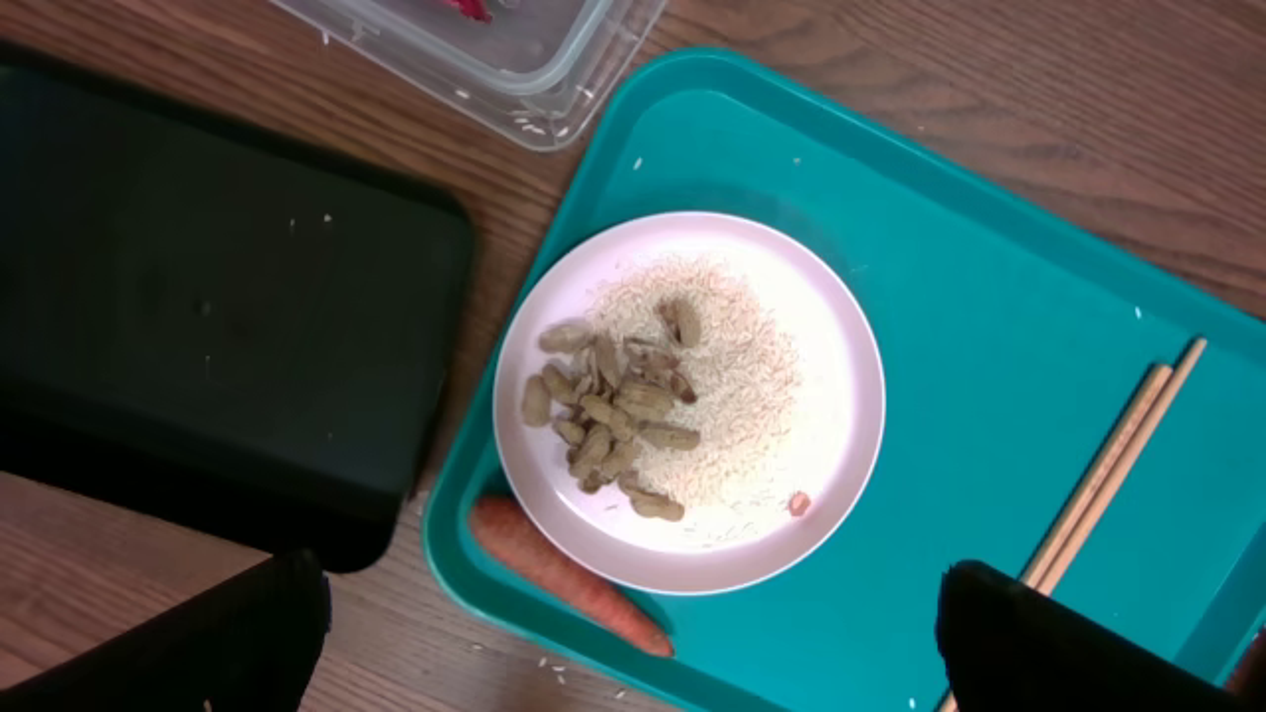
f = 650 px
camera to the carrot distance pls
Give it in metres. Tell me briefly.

The carrot appears at a camera distance of 0.312 m.

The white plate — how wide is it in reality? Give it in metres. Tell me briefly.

The true width of the white plate is 0.187 m.

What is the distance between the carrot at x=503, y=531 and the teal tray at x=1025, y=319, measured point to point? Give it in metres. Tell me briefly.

Between the carrot at x=503, y=531 and the teal tray at x=1025, y=319, the distance is 0.278 m.

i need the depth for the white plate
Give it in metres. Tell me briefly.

The white plate has a depth from the camera of 0.331 m.

